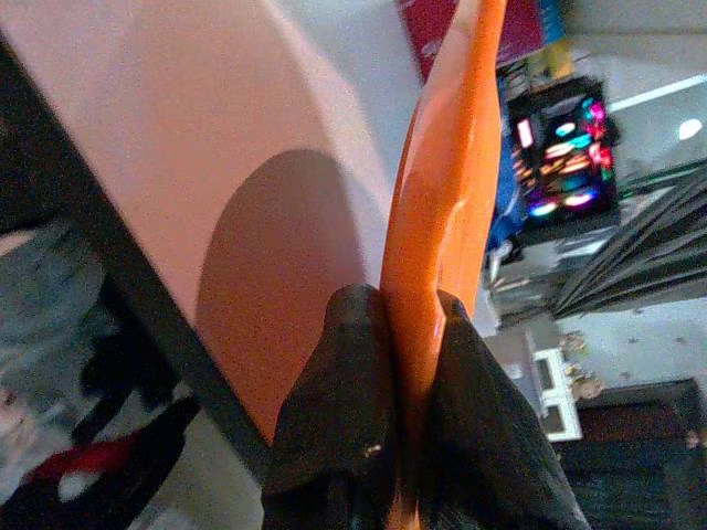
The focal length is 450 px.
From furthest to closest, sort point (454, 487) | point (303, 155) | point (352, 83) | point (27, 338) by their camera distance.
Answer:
point (27, 338) → point (352, 83) → point (303, 155) → point (454, 487)

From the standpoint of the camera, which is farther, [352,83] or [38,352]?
[38,352]

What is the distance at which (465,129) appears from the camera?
69 mm

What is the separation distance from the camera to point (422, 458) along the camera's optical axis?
6.7cm

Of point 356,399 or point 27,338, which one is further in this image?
point 27,338

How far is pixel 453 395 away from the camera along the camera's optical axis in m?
0.062

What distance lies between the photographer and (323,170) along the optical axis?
0.212 m

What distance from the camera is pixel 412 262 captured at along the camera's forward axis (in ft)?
0.228

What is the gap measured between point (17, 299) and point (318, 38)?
43.5cm

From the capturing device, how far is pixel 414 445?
0.067 m

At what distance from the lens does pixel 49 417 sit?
521mm

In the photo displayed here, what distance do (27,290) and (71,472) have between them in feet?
0.847

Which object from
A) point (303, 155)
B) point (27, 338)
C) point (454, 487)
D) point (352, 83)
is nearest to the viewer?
point (454, 487)

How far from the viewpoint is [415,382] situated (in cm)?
6.7

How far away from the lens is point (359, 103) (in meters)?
0.303

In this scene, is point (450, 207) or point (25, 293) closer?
point (450, 207)

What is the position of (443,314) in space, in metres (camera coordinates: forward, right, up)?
(0.068, 0.013, -0.007)

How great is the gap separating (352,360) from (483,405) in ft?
0.063

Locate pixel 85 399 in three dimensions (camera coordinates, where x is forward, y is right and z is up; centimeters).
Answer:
(56.3, -33.8, -16.9)

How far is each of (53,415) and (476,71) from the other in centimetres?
62.3

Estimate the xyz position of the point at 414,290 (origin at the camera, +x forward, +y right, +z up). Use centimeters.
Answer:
(6.8, 0.9, -0.4)

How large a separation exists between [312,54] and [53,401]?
20.01 inches

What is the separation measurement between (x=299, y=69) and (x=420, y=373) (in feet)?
0.642
